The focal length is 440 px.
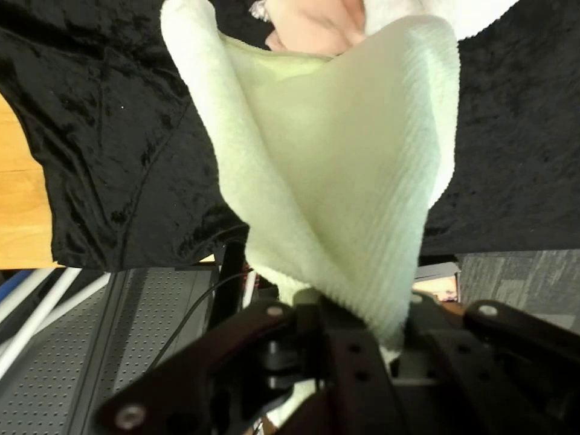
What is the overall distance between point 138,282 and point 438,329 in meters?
1.465

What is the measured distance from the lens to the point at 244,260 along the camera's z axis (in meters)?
0.512

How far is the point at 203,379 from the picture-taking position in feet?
0.302

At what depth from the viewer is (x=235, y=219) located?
54.5 cm

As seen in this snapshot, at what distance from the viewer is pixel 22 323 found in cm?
110.6

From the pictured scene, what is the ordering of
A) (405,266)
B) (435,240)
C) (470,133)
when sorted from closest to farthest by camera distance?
(405,266), (470,133), (435,240)

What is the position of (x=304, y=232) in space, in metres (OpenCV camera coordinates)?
(0.004, 0.005, 0.138)

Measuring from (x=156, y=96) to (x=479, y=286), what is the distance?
1.650m

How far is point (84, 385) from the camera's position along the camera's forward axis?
0.969 metres

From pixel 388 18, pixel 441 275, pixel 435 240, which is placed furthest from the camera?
pixel 441 275

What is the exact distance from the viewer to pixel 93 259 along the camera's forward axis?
585 millimetres

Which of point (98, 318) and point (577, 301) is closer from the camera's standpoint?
point (98, 318)

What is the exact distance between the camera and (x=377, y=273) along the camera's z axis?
0.415 feet

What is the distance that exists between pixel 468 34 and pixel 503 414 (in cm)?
33.2

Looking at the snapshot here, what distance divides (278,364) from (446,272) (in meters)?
1.011

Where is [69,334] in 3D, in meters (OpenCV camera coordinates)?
(-0.625, 0.331, 1.225)

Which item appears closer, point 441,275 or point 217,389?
point 217,389

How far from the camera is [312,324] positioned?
0.117 m

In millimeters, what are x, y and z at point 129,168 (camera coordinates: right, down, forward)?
(-190, -58, 517)

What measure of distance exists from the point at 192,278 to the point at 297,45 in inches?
47.28

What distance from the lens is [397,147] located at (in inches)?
5.50

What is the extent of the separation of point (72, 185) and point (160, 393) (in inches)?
19.97

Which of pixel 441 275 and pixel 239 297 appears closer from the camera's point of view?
pixel 239 297
